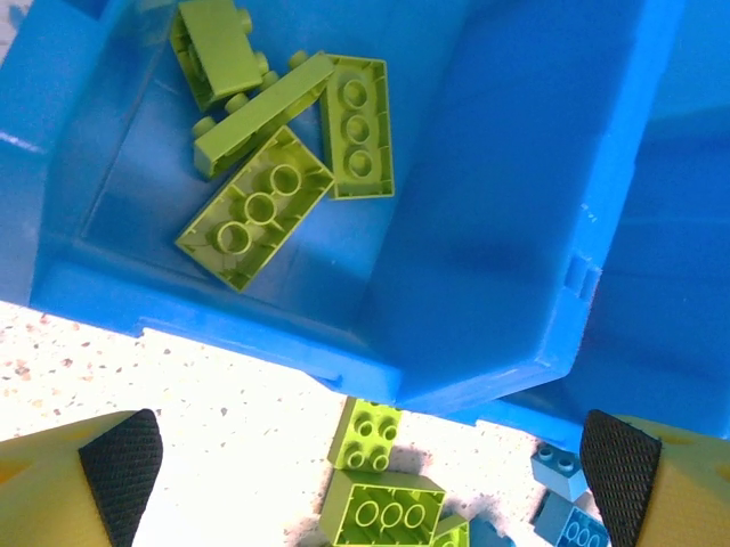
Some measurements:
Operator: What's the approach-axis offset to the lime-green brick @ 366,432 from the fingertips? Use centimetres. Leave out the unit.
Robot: 10.0
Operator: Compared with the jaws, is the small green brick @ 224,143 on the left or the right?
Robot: left
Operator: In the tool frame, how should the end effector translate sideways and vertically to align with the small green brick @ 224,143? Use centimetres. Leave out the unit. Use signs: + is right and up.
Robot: [-5.4, 4.2]
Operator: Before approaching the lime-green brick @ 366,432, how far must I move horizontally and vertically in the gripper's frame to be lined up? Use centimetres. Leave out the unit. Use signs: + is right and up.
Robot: [-0.2, -10.5]
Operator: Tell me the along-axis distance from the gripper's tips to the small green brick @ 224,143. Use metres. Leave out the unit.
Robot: 0.096
